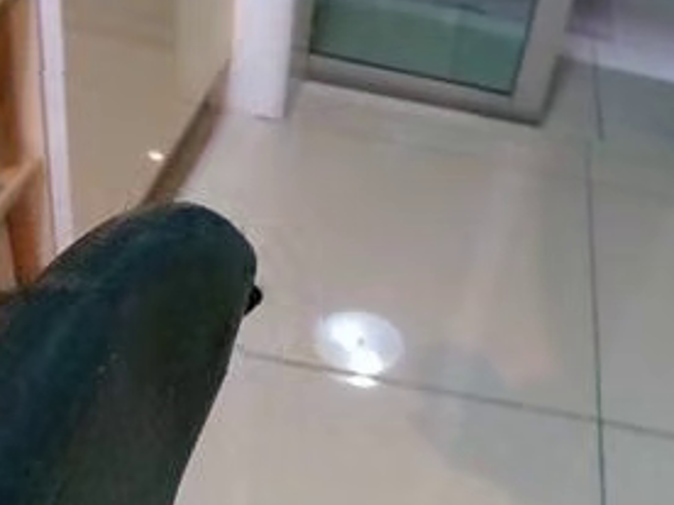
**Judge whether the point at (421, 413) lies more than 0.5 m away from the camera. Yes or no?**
Yes

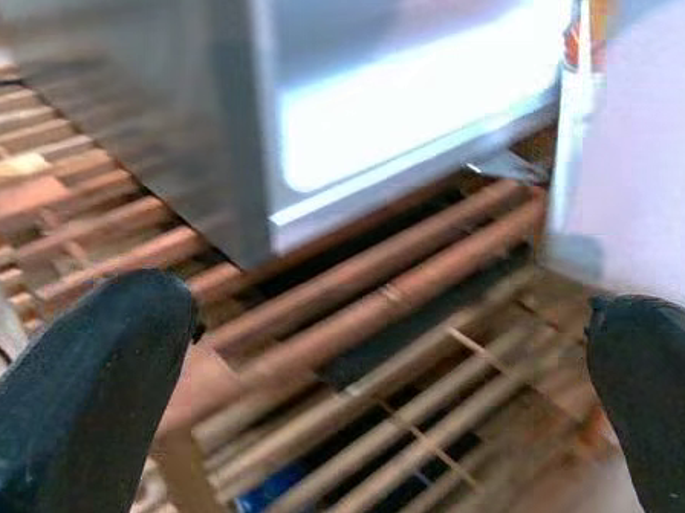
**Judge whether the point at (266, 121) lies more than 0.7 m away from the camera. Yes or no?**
No

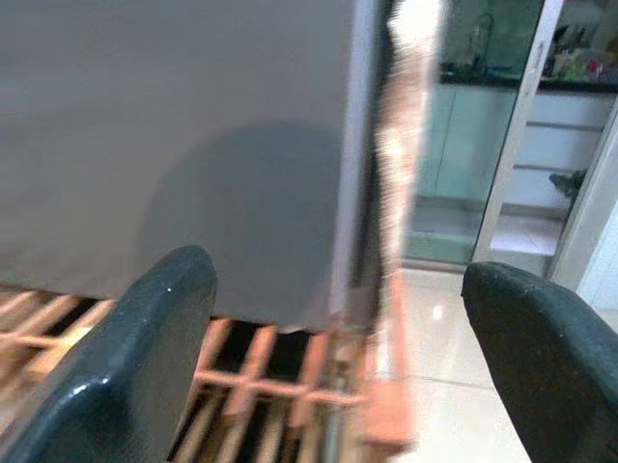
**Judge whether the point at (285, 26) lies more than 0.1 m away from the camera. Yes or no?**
Yes

